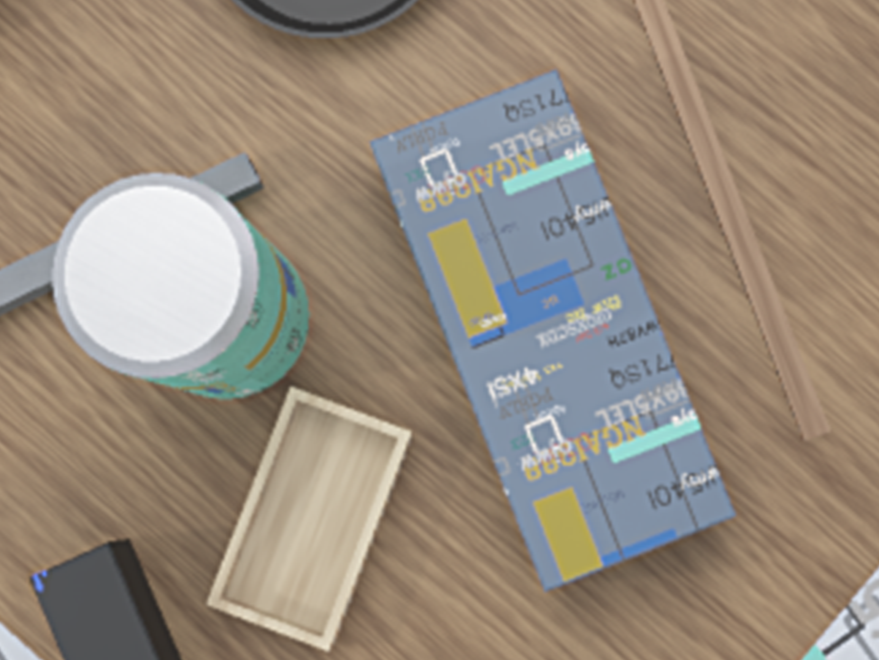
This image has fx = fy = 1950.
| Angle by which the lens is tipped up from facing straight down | 5 deg |
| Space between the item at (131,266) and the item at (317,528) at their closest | 6 mm |
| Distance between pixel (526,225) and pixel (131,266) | 140 mm |
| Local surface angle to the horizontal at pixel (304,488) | 0 deg |
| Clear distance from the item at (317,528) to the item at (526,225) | 21 mm |
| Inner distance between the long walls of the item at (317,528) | 34 mm |
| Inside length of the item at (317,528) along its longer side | 66 mm |
